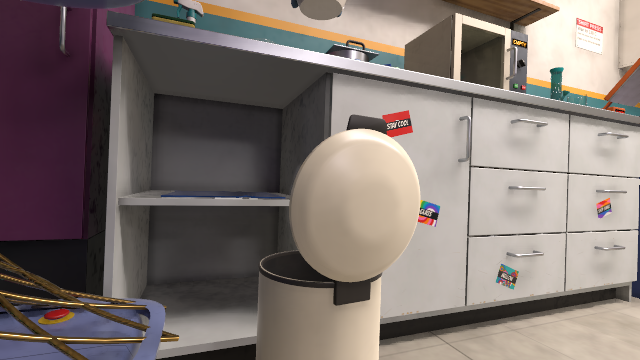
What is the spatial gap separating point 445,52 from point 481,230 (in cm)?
70.9

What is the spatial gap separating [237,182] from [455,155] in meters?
0.838

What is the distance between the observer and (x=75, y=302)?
0.475 meters

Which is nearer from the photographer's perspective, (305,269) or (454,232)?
(305,269)

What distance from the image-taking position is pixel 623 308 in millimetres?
1354

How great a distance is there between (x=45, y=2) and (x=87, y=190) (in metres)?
0.409

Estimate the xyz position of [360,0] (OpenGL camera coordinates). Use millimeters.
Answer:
(198, 878, -1499)

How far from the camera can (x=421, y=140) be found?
97.2 centimetres

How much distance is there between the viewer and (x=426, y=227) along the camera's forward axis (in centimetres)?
98.1

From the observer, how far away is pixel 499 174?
1.097 meters

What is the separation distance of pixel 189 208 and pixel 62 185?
502mm

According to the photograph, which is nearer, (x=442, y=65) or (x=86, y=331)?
(x=86, y=331)

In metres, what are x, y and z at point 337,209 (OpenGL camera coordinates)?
(0.025, -0.043, -0.444)

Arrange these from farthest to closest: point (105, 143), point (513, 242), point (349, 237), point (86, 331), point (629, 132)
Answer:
point (629, 132) > point (513, 242) > point (105, 143) > point (86, 331) > point (349, 237)

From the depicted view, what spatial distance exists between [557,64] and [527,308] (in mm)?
1675

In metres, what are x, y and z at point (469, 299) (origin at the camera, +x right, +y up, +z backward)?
(0.512, -0.409, -1.049)

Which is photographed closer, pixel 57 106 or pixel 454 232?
pixel 57 106

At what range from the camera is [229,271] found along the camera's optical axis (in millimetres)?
1263

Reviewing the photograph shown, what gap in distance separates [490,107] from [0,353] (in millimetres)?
1325

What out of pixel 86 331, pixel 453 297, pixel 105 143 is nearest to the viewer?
pixel 86 331

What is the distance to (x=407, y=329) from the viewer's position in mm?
1041

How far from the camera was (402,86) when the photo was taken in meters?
0.945

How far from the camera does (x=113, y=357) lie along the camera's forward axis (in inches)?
16.70
